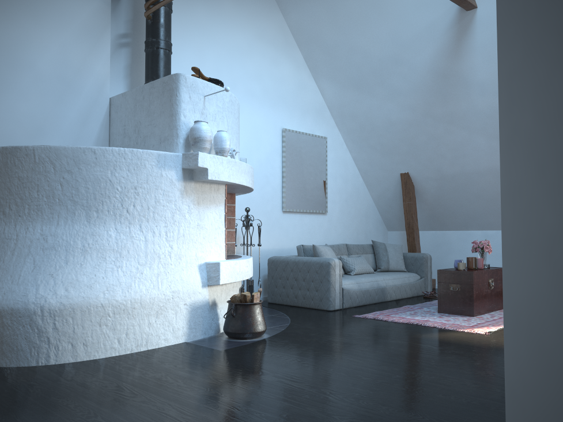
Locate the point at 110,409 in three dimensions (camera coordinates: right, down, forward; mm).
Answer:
(-872, 1016, 2623)

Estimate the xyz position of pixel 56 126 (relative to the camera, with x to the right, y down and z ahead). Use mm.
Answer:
(-2133, -804, 4868)

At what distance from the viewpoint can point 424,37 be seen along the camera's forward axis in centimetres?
642

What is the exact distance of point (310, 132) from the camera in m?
7.74

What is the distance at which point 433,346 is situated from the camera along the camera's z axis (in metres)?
4.05

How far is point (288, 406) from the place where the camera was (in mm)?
2654

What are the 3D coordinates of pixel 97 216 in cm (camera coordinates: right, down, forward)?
(-144, 4, 402)

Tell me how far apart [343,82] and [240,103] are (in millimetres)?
1734

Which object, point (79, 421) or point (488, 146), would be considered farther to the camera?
point (488, 146)

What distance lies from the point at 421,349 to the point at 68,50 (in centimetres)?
423

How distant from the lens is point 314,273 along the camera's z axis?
6098 millimetres

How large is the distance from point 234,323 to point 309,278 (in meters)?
1.93

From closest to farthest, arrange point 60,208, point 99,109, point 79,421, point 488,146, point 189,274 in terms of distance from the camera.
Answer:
1. point 79,421
2. point 60,208
3. point 189,274
4. point 99,109
5. point 488,146

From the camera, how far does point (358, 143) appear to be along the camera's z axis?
8180 millimetres

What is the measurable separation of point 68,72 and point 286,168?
3245 mm

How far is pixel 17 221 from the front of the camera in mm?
3949

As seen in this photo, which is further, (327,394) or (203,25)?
(203,25)

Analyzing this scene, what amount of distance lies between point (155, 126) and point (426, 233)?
5.47m

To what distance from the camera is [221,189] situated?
15.7 feet

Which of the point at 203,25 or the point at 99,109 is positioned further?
the point at 203,25

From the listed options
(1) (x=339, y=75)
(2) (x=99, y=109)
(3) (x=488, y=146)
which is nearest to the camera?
(2) (x=99, y=109)

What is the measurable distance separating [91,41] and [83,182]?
1.89 m

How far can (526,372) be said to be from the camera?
82 centimetres
